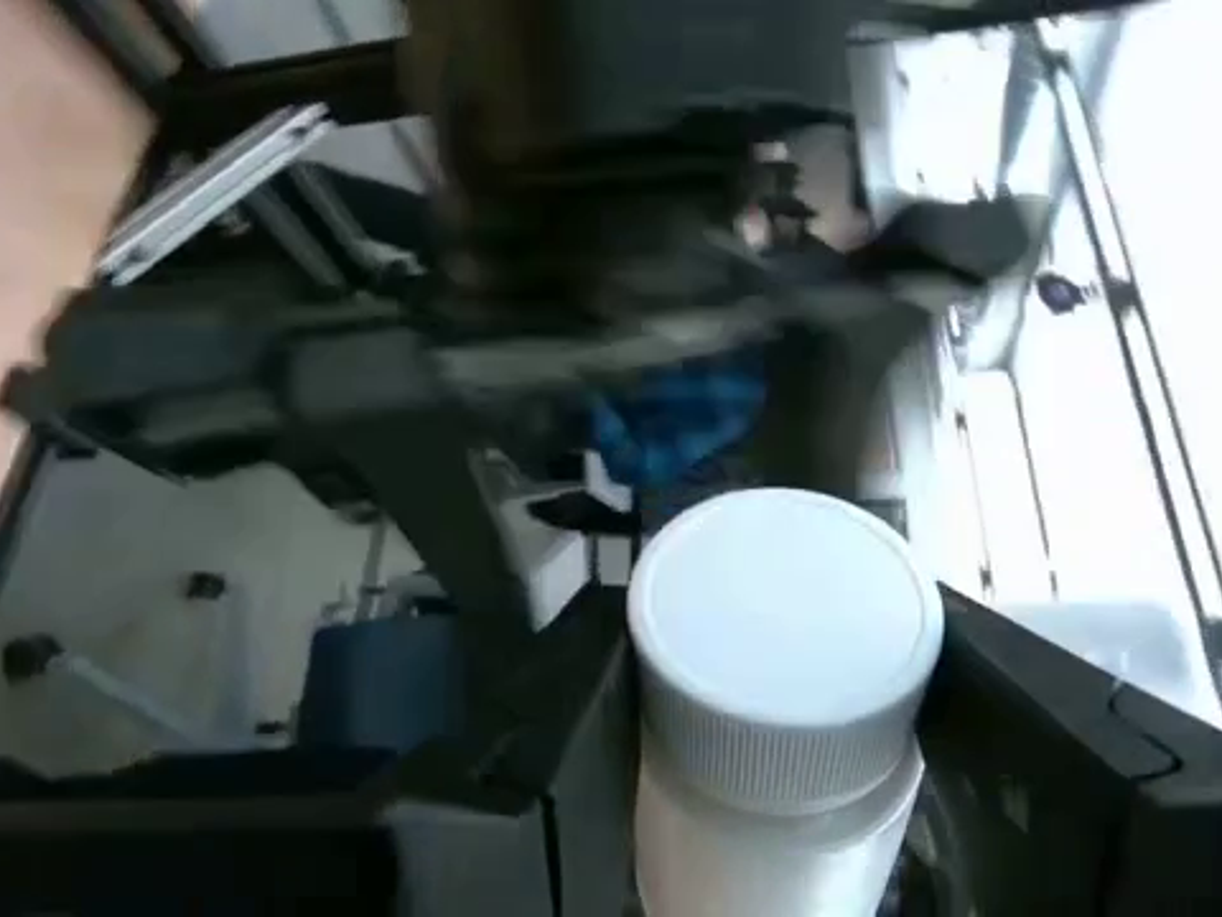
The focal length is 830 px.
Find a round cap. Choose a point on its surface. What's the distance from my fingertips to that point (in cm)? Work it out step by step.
Where the fingertips would meet: pixel (765, 611), depth ≈ 11.0 cm
Round cap: pixel (787, 612), depth ≈ 9.3 cm
Ahead = object depth − fingertip depth = 9.3 − 11.0 = -1.7 cm
Right of the fingertips ≈ 0.1 cm
Down from the fingertips ≈ -0.3 cm
Total distance = √(ahead² + right² + down²) = √((-1.7)² + 0.1² + (-0.3)²) = 1.7 cm
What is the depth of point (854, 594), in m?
0.095
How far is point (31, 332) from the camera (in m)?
0.411
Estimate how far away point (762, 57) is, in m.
0.109
